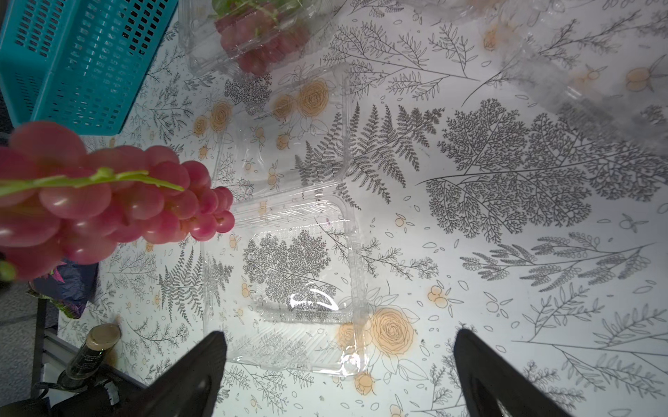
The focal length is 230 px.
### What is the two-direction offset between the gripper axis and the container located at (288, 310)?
left 55 mm and down 122 mm

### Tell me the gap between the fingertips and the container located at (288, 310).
182 mm

